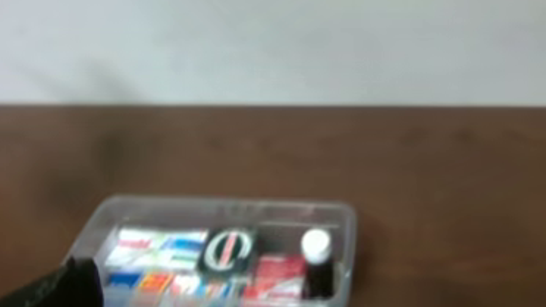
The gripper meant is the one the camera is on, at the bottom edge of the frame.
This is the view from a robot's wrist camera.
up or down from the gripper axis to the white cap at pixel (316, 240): down
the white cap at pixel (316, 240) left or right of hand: left
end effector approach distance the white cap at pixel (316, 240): 0.328 meters
